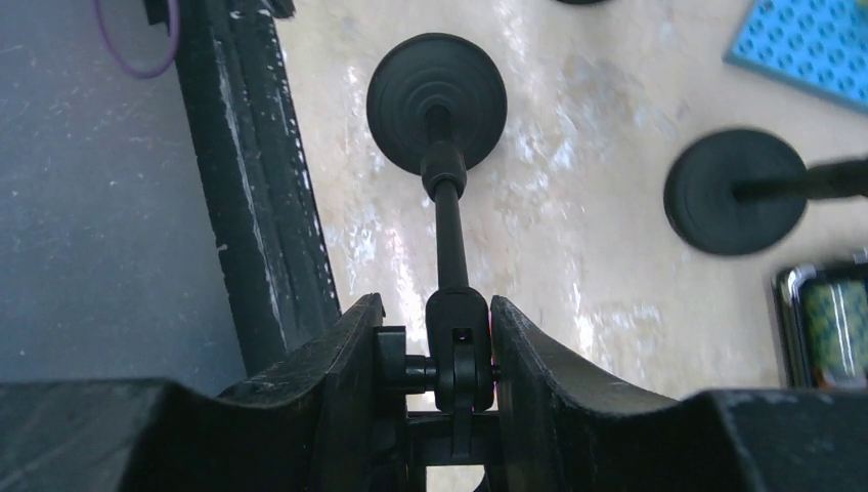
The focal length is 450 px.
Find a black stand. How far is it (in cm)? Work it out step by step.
Position in the image: (742, 185)
Edge pixels: (766, 133), (766, 247)
Apparent size = 247 - 133 = 114 px
True size: about 9.4 cm
Distance = focal length * true size / apparent size = 450 * 9.4 / 114 = 37.1 cm
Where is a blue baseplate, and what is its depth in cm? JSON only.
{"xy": [799, 43], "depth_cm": 34.7}
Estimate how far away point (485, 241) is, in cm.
41.7
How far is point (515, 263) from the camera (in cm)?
41.4
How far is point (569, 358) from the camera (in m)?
0.092
